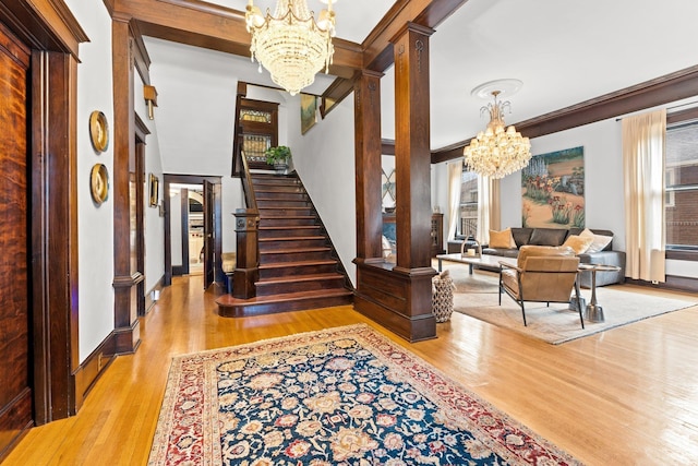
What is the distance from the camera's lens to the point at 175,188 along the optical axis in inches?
293

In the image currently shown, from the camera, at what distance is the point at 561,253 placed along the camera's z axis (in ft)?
11.0

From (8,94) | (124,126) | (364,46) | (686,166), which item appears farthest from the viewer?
(686,166)

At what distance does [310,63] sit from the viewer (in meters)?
2.59

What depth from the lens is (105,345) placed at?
245cm

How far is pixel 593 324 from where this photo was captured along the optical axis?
3.43 metres

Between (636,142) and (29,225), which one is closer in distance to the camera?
(29,225)

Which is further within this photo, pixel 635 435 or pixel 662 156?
pixel 662 156

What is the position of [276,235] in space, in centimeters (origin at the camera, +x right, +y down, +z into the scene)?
(-119, 4, 520)

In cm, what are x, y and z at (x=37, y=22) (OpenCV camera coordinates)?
(-158, -107, 160)

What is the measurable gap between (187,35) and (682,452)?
465 cm

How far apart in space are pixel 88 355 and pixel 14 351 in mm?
517

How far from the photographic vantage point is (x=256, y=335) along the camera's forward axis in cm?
318

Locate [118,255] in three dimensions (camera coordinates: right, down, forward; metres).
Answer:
(-1.98, 0.20, 2.71)

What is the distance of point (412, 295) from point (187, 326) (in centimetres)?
246

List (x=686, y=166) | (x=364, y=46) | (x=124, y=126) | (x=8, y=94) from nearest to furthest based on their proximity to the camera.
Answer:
1. (x=8, y=94)
2. (x=124, y=126)
3. (x=364, y=46)
4. (x=686, y=166)

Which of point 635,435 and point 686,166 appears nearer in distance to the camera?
point 635,435

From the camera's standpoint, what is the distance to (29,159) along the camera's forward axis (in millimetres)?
1795

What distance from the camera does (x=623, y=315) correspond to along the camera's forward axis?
146 inches

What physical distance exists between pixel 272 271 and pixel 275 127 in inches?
219

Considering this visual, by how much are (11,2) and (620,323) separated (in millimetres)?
5340

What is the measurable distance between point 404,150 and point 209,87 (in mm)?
3734

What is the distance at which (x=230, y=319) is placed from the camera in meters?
3.72
